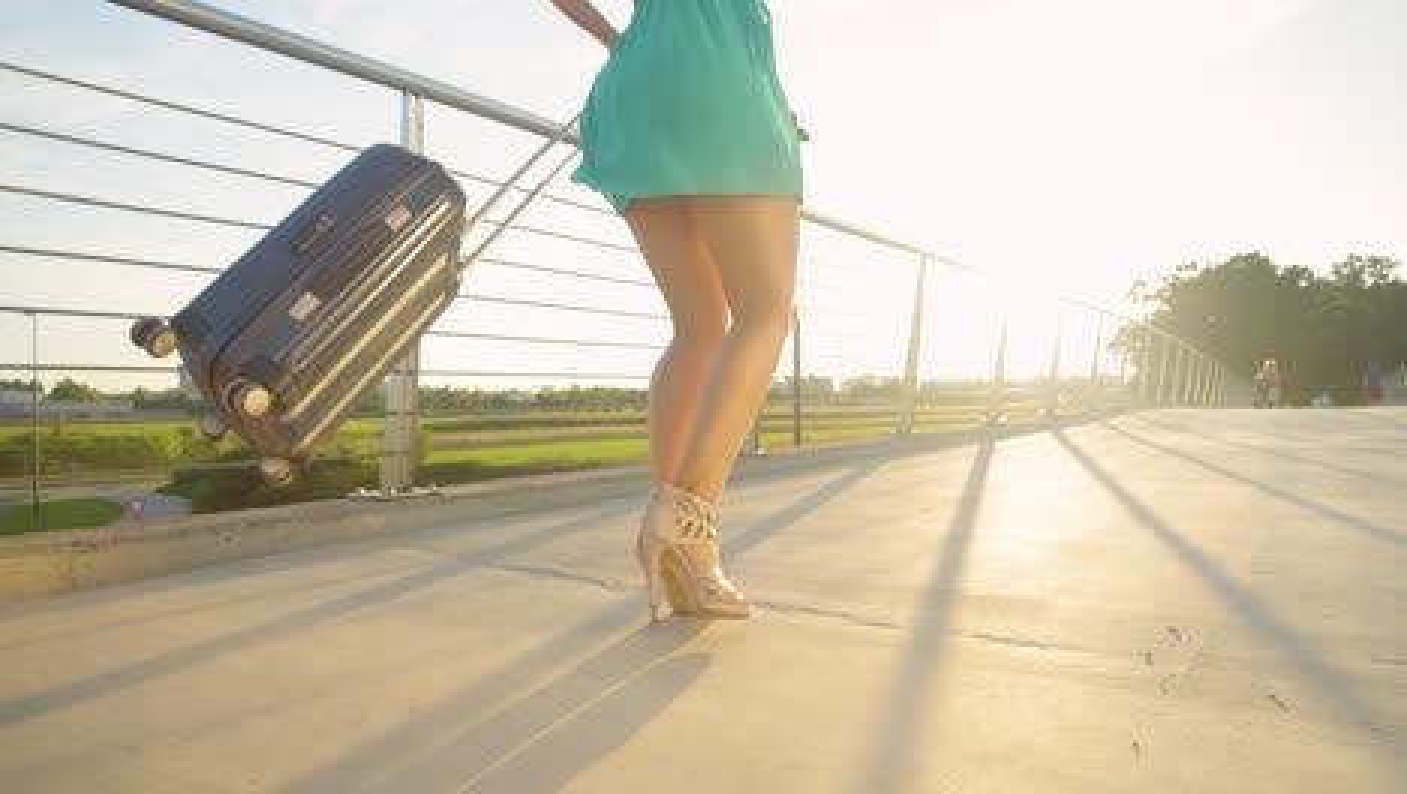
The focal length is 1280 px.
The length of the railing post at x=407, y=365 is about 1.09 metres.
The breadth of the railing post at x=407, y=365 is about 0.05 metres.
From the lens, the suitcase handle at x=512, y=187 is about 2.89 metres away.
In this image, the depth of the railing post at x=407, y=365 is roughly 3.58 metres.
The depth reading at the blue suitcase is 2.33 metres.
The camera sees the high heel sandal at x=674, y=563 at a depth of 2.40 metres.
